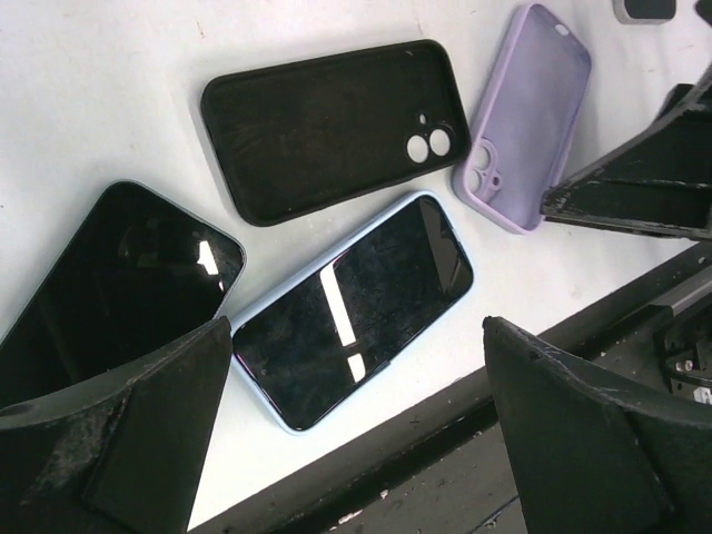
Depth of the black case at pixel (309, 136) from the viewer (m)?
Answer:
0.235 m
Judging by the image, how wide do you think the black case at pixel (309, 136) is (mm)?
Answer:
77 mm
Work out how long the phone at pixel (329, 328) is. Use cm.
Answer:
14.7 cm
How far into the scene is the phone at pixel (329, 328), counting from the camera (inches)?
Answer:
9.3 in
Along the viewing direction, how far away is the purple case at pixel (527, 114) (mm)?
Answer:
307 mm
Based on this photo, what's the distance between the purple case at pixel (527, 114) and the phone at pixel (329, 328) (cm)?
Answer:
20.9 cm
